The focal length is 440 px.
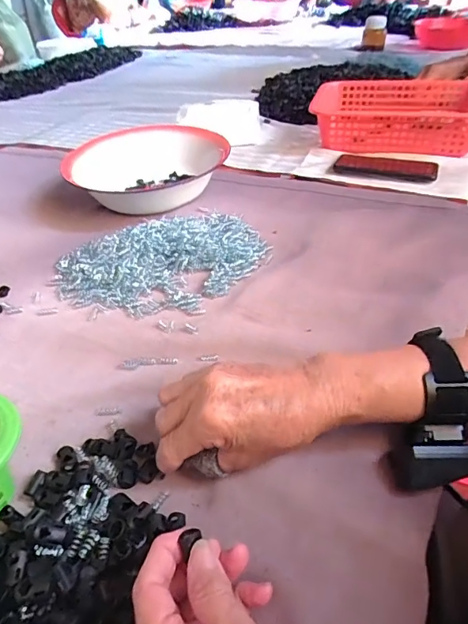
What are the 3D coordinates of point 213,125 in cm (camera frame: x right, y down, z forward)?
(-4.1, -37.9, 89.7)

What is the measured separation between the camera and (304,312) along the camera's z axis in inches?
18.32

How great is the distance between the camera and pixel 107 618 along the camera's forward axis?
0.263m

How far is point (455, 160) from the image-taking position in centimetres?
78.7

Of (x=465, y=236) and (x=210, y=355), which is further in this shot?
(x=465, y=236)

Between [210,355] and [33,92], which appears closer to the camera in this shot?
[210,355]

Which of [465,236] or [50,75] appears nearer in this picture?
[465,236]

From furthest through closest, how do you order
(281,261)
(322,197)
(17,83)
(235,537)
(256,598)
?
(17,83) → (322,197) → (281,261) → (235,537) → (256,598)

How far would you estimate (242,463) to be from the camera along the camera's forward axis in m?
0.306

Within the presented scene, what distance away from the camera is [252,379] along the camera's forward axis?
0.986 feet

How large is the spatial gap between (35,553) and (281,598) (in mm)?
160

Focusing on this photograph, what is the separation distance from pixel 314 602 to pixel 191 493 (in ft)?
0.354

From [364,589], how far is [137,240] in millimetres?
434

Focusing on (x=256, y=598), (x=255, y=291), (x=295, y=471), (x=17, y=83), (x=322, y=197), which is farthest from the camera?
(x=17, y=83)

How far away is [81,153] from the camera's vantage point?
2.491 feet

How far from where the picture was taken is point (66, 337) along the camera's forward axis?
0.467 metres

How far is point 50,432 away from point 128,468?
8.5 centimetres

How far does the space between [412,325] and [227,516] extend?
10.26 inches

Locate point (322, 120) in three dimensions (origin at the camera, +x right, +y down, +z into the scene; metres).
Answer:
(0.154, -0.334, 0.767)

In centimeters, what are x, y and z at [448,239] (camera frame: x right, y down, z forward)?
(27.9, -9.4, 57.1)

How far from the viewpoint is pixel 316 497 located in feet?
1.008

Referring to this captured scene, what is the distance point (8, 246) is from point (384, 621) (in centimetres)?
62.7

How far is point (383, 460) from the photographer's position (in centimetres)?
32.9
